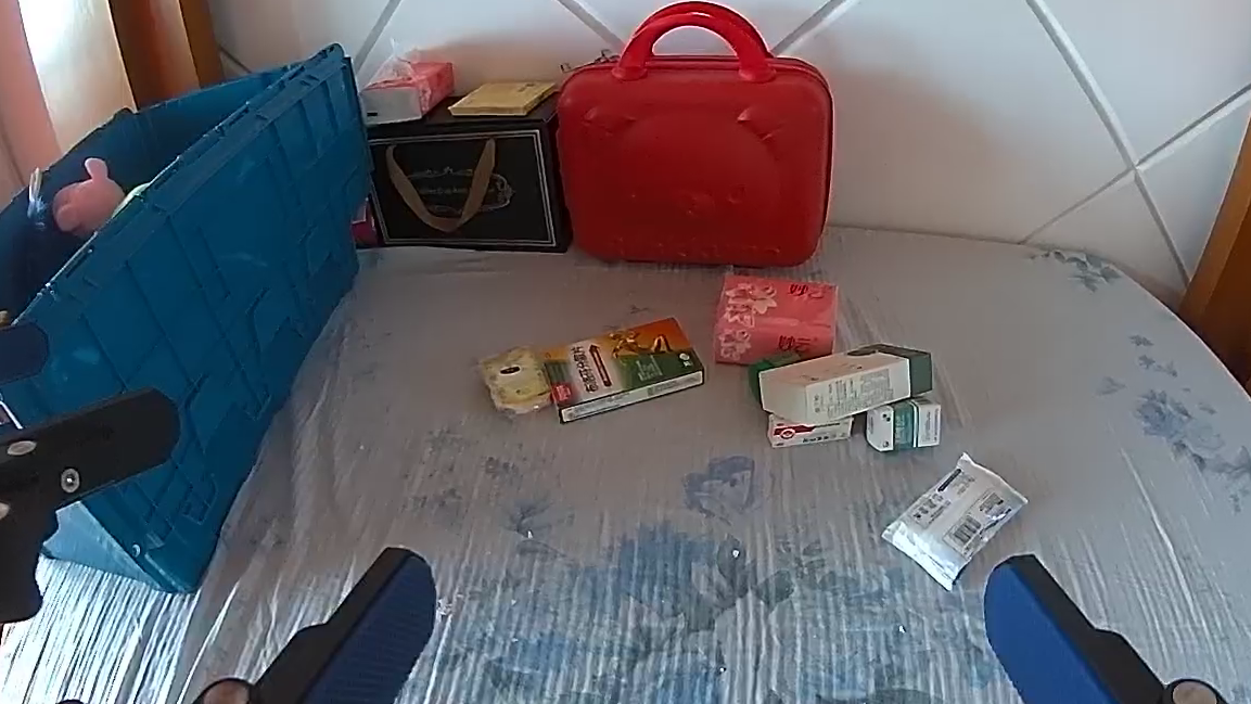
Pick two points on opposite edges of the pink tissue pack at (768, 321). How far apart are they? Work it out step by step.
Physical size ~ 11.3 cm
Endpoints: (717, 317), (834, 328)
Size in the image = sqrt((834 - 717)**2 + (328 - 317)**2) = 118 px
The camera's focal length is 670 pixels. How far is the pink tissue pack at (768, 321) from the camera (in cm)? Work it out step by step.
Depth = focal length * physical size / size in the image = 670 * 11.3 / 118 = 64.2 cm
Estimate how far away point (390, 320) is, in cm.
73.0
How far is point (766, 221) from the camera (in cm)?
71.1
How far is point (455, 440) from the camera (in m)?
0.589
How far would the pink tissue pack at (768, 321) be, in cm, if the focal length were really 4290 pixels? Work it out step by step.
Depth = focal length * physical size / size in the image = 4290 * 11.3 / 118 = 410.8 cm
